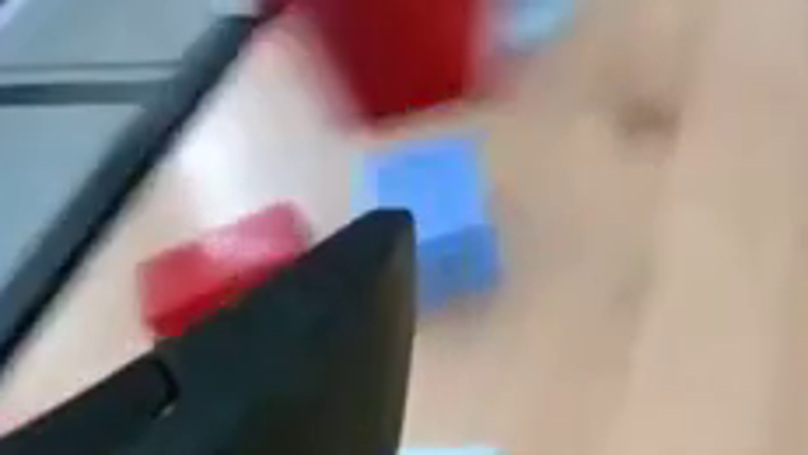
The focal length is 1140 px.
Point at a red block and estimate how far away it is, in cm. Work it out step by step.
Position in the image: (197, 278)
Endpoints: (144, 306), (306, 225)
Apparent size = √((306 − 144)² + (306 − 225)²) = 181 px
True size ≈ 6.3 cm
Distance from the camera = focal length × true size / apparent size = 1140 × 6.3 / 181 = 39.7 cm
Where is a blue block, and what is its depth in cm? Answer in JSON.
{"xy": [421, 176], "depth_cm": 42.3}
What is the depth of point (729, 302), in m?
0.373
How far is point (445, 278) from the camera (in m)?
0.399
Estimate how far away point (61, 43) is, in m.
2.464
